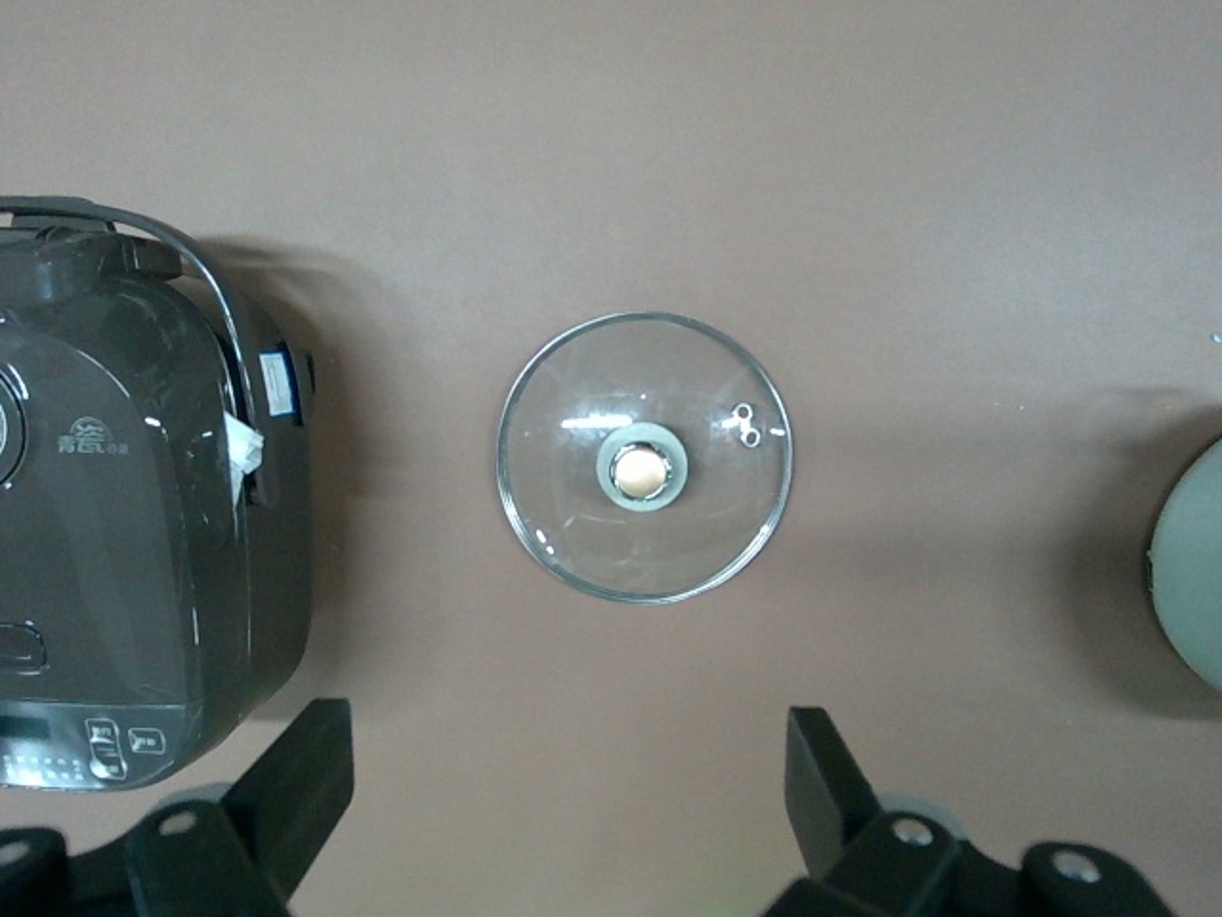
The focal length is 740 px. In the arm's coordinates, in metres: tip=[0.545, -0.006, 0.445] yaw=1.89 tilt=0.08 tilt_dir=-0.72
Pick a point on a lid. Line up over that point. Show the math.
Lid: at (642, 444)
Spot straight below the gripper: (638, 483)
Error right in the image ≈ 0.003 m
Error up in the image ≈ 0.028 m
Image right, in the arm's axes = (cos(yaw), sin(yaw)) = (cos(1.89), sin(1.89)) = (-0.314, 0.949)
Image up, in the arm's axes = (-sin(yaw), cos(yaw)) = (-0.949, -0.314)
Move = error right * image right + error up * image up = 0.003 * (-0.314, 0.949) + 0.028 * (-0.949, -0.314) = (-0.028, -0.006) m
New position = tip + move = (0.545, -0.006) + (-0.028, -0.006) = (0.517, -0.012) m
Length of the move = sqrt((-0.028)^2 + (-0.006)^2) = 0.029 m
Lined up to begin with (within 0.02 m)? 0.029 >= 0.02, so no
